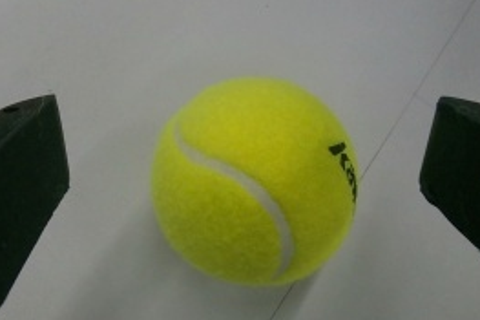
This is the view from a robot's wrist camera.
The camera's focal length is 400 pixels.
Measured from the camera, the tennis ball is 9.8 centimeters away.
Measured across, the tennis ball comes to 5.7 centimeters.
